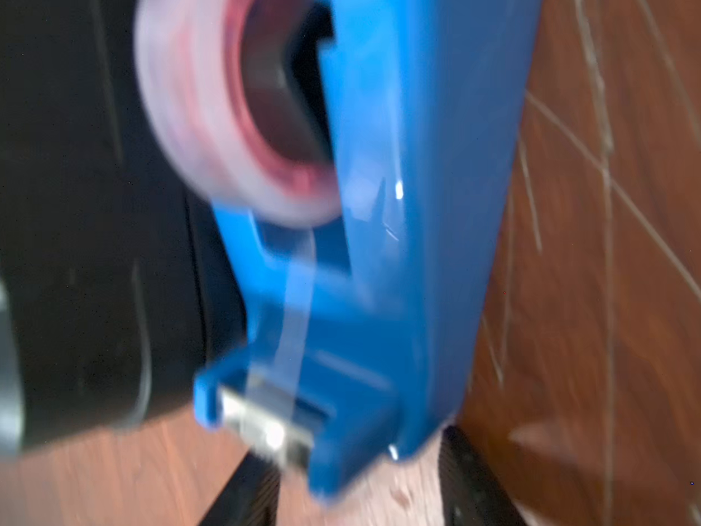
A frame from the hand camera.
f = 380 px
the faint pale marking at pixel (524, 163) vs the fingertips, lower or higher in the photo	Higher.
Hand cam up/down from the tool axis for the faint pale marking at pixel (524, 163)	Up.
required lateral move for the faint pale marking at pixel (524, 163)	Right.
